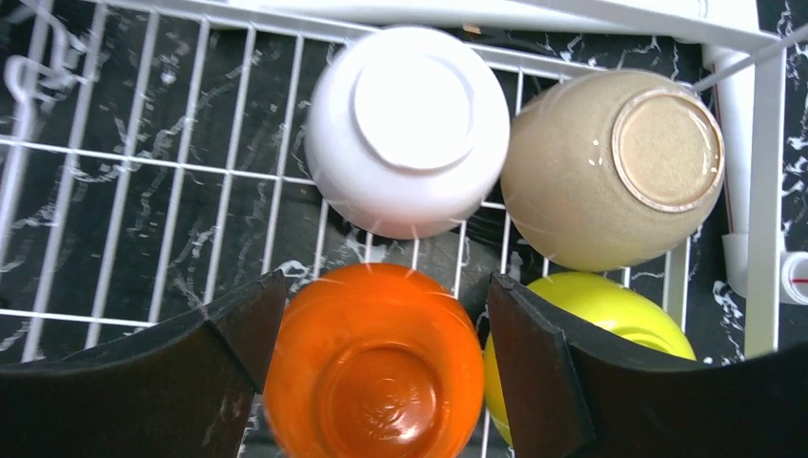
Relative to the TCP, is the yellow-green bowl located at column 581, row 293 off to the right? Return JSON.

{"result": true}

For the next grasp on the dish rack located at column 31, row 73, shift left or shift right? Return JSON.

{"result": "left"}

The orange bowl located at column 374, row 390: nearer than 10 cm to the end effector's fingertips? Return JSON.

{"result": true}

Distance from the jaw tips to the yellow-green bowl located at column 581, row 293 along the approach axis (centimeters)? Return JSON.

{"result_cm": 2.5}

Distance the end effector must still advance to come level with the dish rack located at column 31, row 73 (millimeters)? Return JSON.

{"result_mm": 158}

